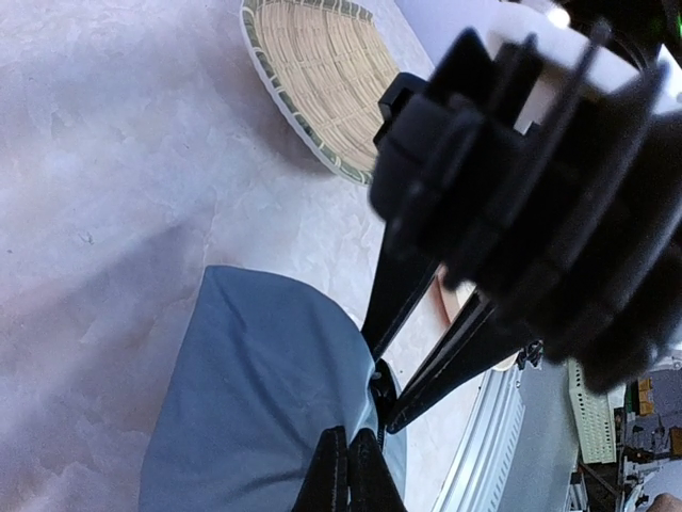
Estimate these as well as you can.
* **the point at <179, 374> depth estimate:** 14.5 centimetres
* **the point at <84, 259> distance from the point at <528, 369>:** 53.9 centimetres
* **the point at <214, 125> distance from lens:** 19.9 centimetres
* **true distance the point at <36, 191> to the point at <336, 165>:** 15.8 centimetres
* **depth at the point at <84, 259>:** 13.3 centimetres
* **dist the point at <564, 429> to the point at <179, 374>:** 74.3 centimetres
